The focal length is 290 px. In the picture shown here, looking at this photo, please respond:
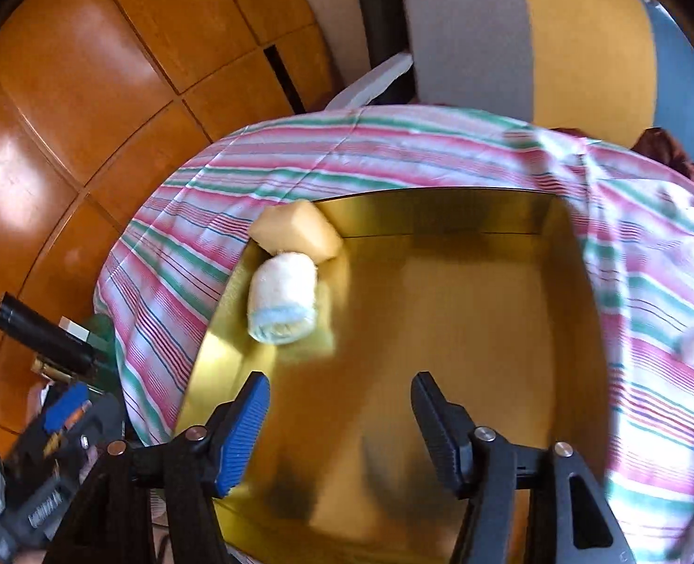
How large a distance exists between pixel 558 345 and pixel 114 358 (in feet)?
1.905

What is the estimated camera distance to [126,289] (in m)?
0.402

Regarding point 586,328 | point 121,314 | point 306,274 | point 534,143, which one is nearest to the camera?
point 586,328

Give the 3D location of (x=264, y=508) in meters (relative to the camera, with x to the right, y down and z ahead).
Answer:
(-0.063, 0.174, 0.164)

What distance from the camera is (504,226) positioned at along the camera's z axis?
0.727 feet

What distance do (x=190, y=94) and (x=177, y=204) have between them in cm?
46.0

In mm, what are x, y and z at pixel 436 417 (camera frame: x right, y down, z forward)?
(28, 42, 81)

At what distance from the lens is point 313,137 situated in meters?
0.445

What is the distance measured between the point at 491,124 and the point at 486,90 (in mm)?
515

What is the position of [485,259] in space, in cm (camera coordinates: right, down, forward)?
(11.8, -2.1, 22.6)

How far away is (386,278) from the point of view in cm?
24.7

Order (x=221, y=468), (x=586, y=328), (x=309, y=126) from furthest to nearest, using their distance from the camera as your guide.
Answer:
(x=309, y=126), (x=586, y=328), (x=221, y=468)

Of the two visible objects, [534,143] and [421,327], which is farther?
[534,143]

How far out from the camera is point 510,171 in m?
0.273

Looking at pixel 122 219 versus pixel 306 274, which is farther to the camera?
pixel 122 219

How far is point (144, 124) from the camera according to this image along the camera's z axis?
569mm

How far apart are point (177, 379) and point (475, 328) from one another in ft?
0.959

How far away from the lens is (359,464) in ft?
0.558

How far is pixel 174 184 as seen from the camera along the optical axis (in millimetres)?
578

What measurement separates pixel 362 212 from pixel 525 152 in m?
0.227

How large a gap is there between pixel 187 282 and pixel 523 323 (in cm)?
38.3

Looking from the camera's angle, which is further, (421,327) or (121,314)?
(121,314)

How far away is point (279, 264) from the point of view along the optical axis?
0.785 feet
